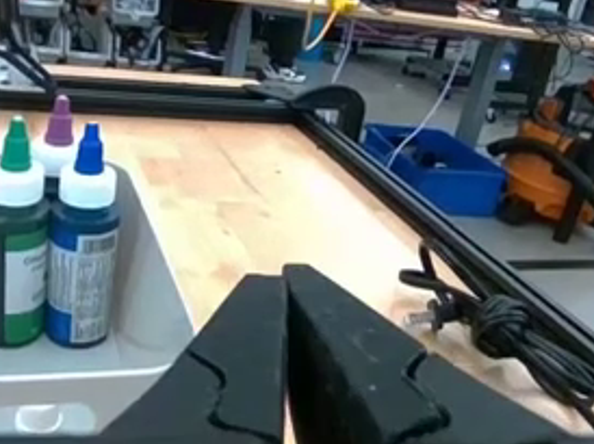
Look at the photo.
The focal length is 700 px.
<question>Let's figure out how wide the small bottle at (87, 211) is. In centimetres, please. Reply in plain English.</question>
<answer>I'd say 3.1 centimeters.</answer>
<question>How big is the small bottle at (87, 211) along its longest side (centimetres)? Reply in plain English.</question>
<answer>11.5 centimeters or so.</answer>
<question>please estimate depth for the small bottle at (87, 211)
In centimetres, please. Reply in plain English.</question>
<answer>I'd estimate 33.6 centimeters.</answer>
